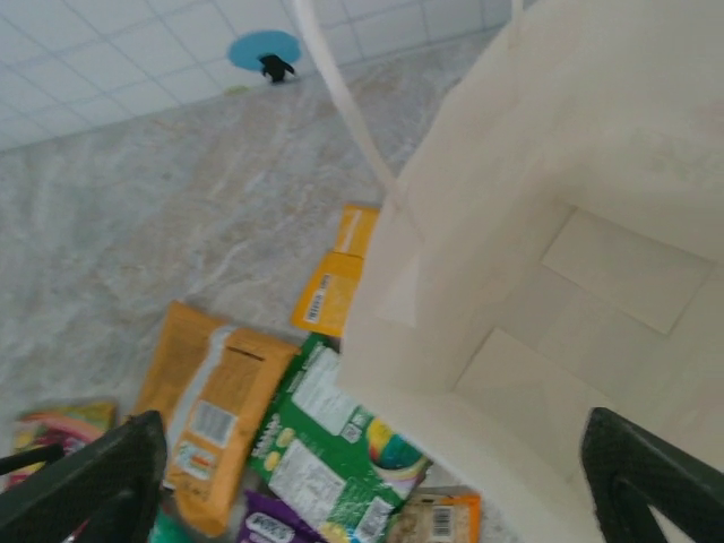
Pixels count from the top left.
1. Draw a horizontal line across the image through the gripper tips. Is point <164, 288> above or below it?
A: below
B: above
B
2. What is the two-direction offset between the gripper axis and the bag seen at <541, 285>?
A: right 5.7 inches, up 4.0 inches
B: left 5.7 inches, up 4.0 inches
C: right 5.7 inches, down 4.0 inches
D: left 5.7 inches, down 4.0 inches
C
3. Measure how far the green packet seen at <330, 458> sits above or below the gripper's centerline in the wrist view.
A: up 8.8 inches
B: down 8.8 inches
B
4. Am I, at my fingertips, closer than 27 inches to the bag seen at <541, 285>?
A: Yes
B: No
A
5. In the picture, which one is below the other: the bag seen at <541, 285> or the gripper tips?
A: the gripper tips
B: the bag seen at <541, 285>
A
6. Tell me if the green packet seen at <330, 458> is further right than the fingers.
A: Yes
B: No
B
